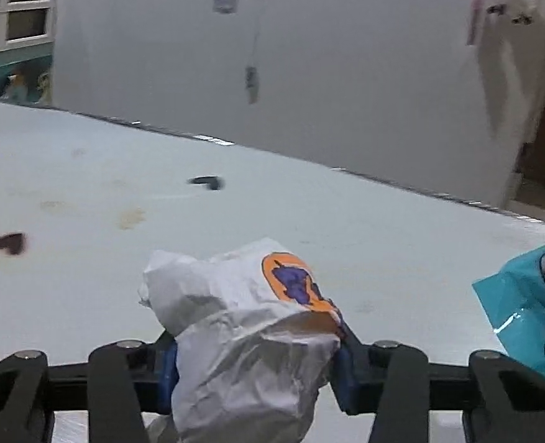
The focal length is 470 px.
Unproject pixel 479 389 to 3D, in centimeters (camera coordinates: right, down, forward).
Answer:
(4.1, 3.3, 8.2)

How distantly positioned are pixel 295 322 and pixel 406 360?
29 mm

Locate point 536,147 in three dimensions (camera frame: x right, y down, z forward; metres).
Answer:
(1.751, -0.485, 2.698)

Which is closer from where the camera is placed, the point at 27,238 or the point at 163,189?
the point at 27,238

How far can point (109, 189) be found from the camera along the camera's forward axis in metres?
0.352

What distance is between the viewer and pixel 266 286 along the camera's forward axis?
0.119m

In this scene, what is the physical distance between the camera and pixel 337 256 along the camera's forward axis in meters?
0.310

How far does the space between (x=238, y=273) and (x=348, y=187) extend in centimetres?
30.2

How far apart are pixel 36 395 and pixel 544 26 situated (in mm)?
975

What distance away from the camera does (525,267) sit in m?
0.188

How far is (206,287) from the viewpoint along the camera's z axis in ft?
0.385

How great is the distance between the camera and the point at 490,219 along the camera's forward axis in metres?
0.395

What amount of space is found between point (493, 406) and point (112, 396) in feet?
0.231

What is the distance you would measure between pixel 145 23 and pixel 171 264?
99.5 cm

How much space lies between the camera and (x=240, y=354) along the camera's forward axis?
10.7 cm

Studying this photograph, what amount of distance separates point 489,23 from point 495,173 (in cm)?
31.2

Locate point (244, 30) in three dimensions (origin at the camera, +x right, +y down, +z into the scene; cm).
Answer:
(-5.7, -40.1, 91.7)

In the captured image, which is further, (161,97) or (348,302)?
(161,97)

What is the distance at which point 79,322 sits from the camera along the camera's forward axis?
21.9 centimetres

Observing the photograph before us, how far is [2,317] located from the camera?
0.211 m

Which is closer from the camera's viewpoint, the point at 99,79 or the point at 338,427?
the point at 338,427

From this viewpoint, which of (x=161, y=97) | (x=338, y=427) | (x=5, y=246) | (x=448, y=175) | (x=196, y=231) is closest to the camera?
(x=338, y=427)

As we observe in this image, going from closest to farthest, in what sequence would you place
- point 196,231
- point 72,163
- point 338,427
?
point 338,427 < point 196,231 < point 72,163
